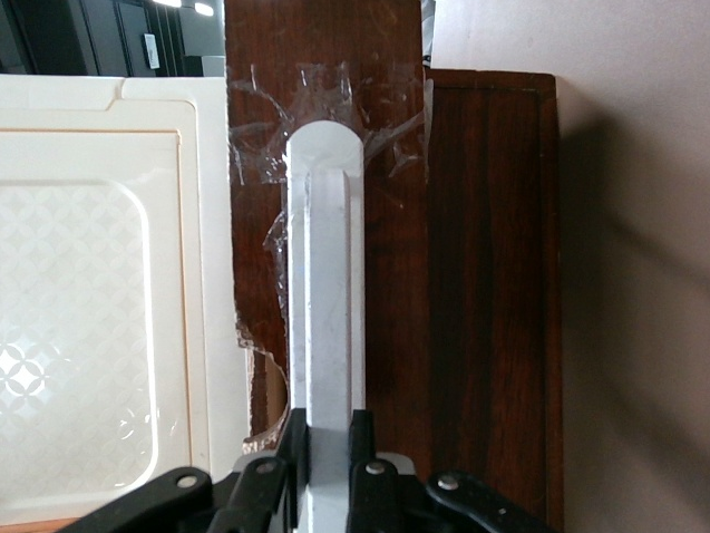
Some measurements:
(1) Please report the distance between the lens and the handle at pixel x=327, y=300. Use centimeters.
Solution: approx. 14.0 centimeters
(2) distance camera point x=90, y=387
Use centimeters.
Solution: approx. 27.5 centimeters
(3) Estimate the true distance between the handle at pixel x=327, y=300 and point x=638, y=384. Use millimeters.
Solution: approx. 180 millimeters
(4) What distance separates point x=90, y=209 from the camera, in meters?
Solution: approx. 0.272 meters
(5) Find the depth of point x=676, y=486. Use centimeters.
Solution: approx. 19.6 centimeters
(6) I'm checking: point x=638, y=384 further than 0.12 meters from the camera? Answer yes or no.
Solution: yes
